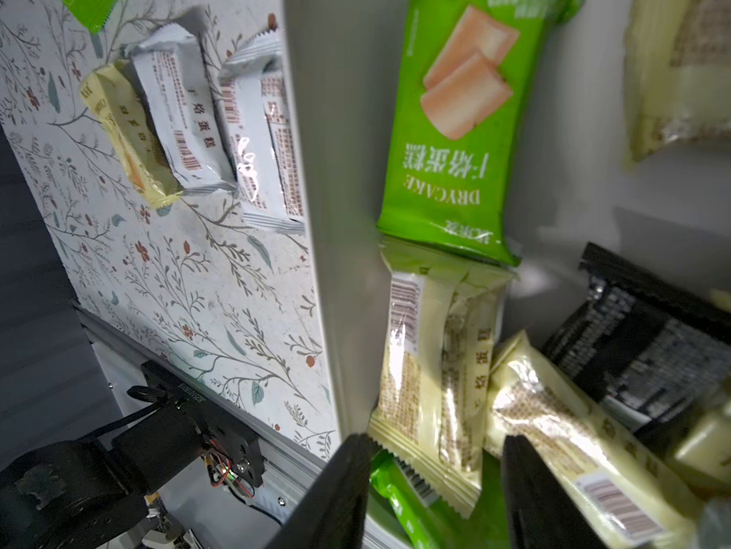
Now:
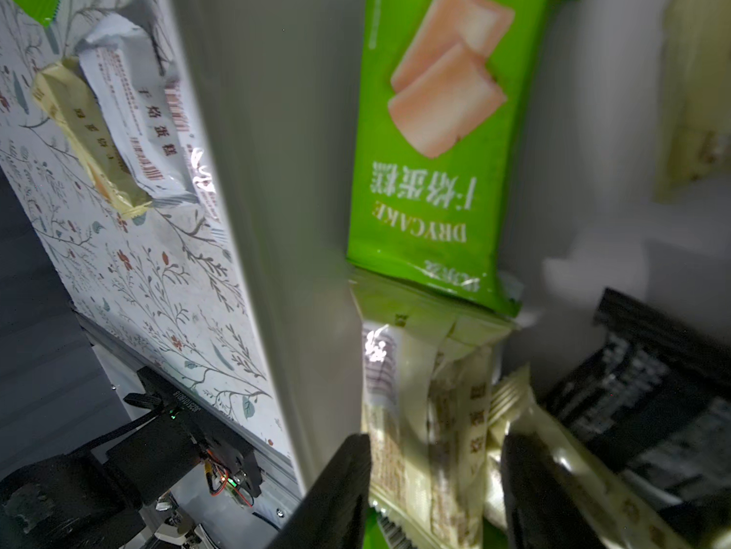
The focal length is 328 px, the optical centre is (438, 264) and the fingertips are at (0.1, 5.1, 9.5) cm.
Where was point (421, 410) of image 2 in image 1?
[437, 343]
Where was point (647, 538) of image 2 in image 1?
[621, 448]
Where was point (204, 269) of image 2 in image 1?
[227, 256]
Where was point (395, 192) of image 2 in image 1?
[423, 167]
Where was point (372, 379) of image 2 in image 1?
[396, 322]
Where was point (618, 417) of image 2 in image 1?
[598, 346]
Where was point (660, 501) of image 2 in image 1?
[632, 421]
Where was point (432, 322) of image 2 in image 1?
[449, 272]
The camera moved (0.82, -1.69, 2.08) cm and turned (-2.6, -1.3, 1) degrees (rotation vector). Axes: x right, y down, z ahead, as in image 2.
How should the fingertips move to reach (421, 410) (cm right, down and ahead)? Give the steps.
In image 1: (437, 343)
Lens distortion: small
Without the rotation = (437, 343) rotated by (2.6, 1.3, -1) degrees = (446, 327)
Disparity in y = 327 - 410 = -83 px
Pixels from centre = 327 - 264 = 63 px
Depth = (focal length × move down - pixels from centre × move ahead) / disparity = (328 × (-1.69) - 63 × 2.08) / (-83) = (-554.32 - 131.04) / (-83) = -685.36 / (-83) = 8.3 cm
Right of the camera ≈ -0.4 cm
Down from the camera ≈ 3.4 cm
Offset = (right, down, depth) - fingertips = (-0.4, 3.4, 8.3) - (0.1, 5.1, 9.5) = (-0.5, -1.7, -1.2) cm
If I closed now, would that point be between the fingertips? no
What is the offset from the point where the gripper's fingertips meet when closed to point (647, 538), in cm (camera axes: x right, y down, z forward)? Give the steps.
In image 1: (621, 448)
Lens distortion: small
Without the rotation = (621, 448) rotated by (2.6, 1.3, -1) degrees = (629, 428)
Disparity in y = 428 - 538 = -110 px
Pixels from centre = 428 - 264 = 164 px
Depth = (focal length × move down - pixels from centre × move ahead) / disparity = (328 × (-1.69) - 164 × 2.08) / (-110) = (-554.32 - 341.12) / (-110) = -895.44 / (-110) = 8.1 cm
Right of the camera ≈ 5.2 cm
Down from the camera ≈ 6.4 cm
Offset = (right, down, depth) - fingertips = (5.2, 6.4, 8.1) - (0.1, 5.1, 9.5) = (5.1, 1.3, -1.4) cm
If I closed now, would that point be between the fingertips? no
